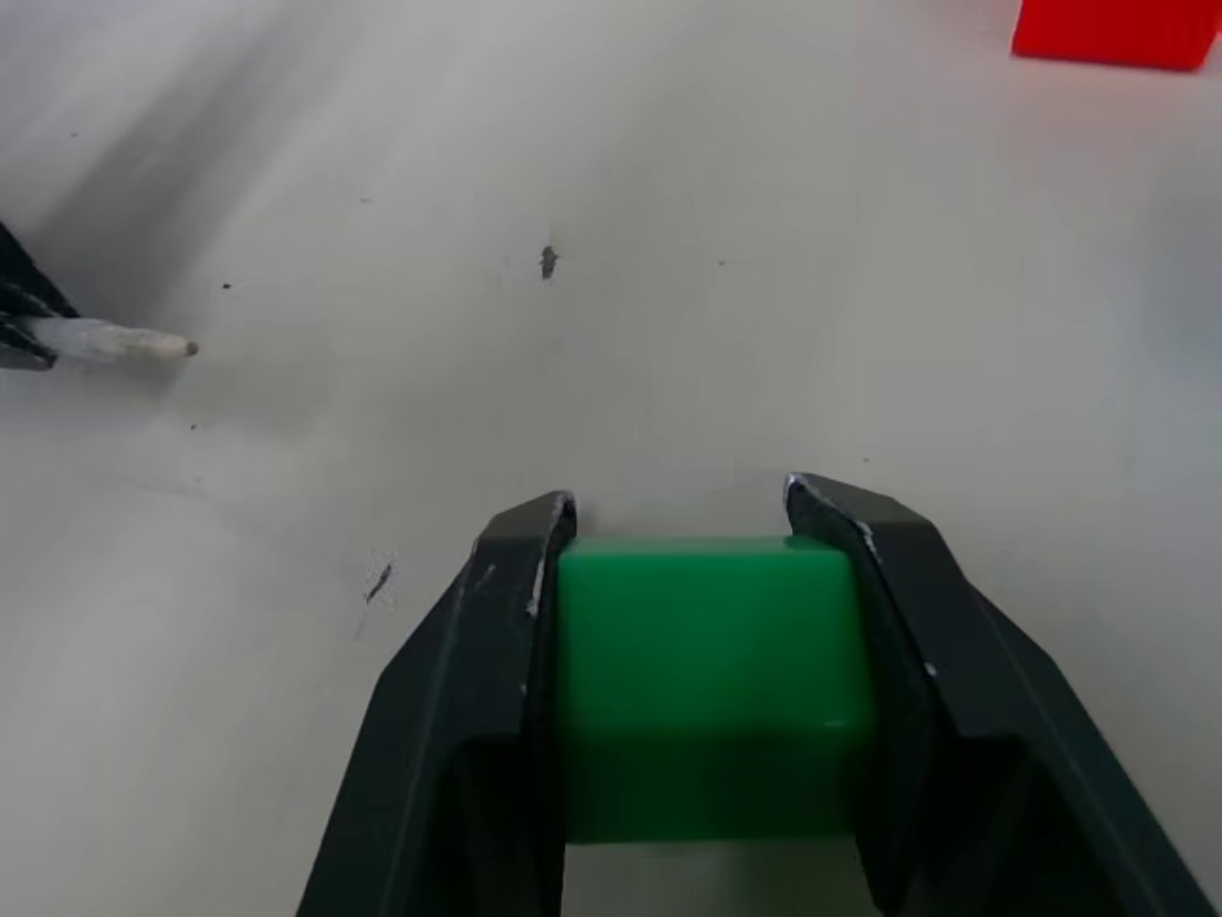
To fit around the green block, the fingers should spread three centimetres.
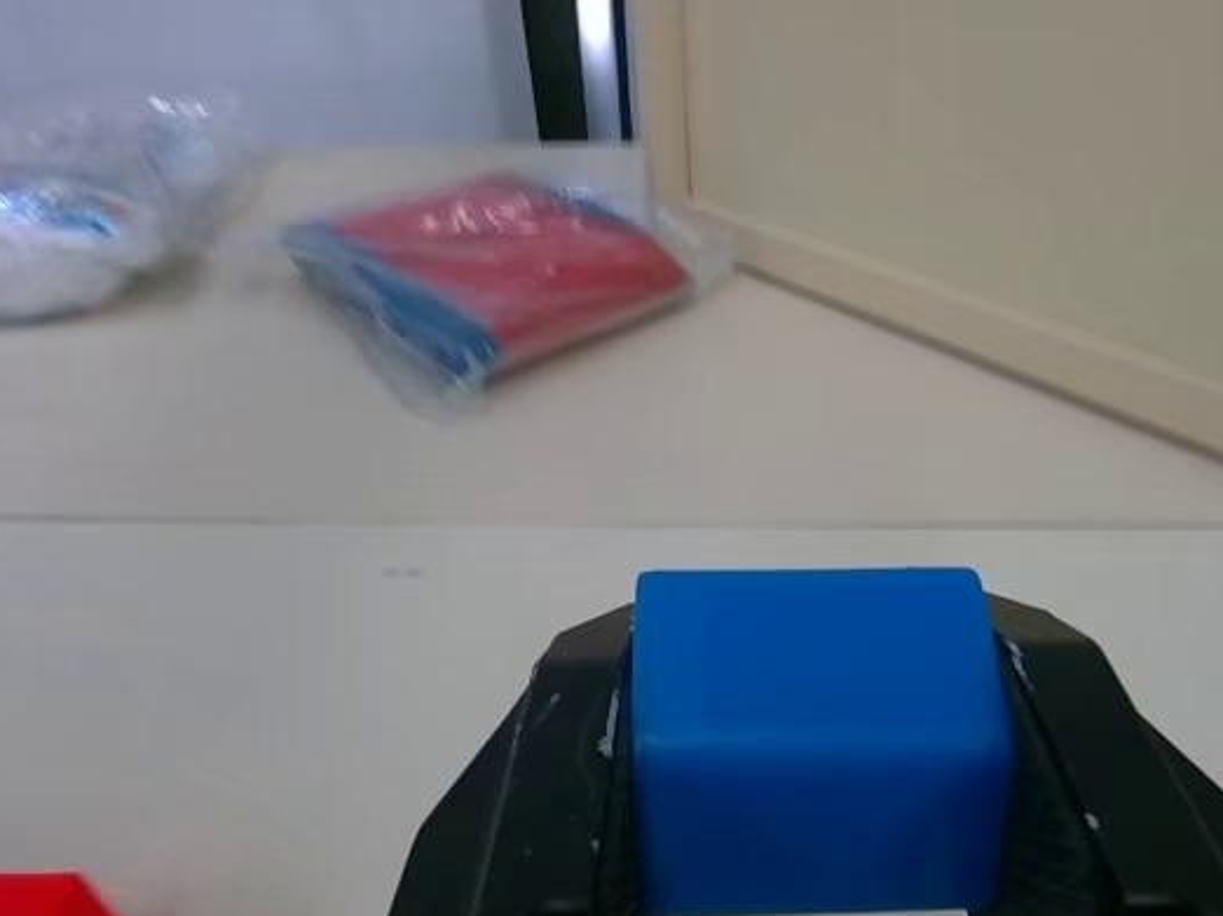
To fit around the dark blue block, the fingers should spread three centimetres.
